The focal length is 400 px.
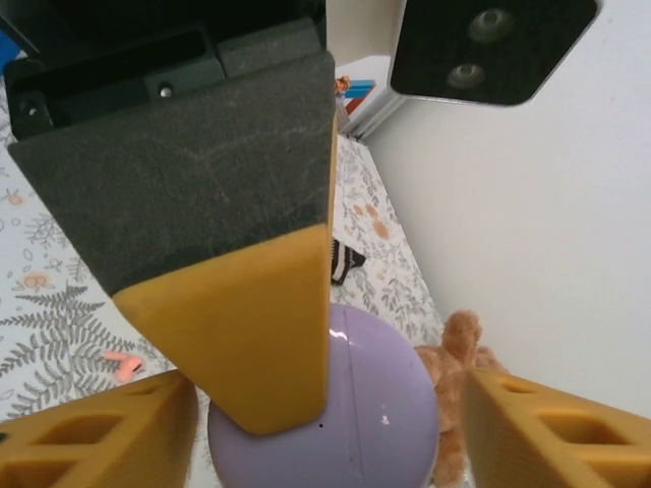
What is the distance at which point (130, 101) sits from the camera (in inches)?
3.17

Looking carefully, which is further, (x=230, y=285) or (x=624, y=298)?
(x=624, y=298)

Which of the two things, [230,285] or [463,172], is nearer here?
[230,285]

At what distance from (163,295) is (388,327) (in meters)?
0.052

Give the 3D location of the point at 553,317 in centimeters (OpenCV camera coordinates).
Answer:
(34.4, 11.3, 60.3)

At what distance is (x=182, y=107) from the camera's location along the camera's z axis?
67 millimetres

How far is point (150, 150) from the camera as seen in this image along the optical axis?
66mm

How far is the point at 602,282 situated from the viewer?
0.562 m

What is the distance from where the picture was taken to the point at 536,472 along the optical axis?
0.063m

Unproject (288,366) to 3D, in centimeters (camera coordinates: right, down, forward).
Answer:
(-0.7, 2.2, 7.1)

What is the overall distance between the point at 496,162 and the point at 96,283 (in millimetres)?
640

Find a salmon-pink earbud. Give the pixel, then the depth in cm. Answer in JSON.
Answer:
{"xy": [123, 363], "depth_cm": 32.0}

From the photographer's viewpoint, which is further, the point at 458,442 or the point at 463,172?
the point at 463,172

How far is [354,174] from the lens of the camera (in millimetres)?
759

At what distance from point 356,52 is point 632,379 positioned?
2.010 feet

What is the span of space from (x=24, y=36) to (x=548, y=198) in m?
0.689

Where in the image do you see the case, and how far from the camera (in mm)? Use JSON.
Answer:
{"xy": [393, 427], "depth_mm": 82}

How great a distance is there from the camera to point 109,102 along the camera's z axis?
3.19 inches

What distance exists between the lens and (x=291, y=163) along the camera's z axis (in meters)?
0.066
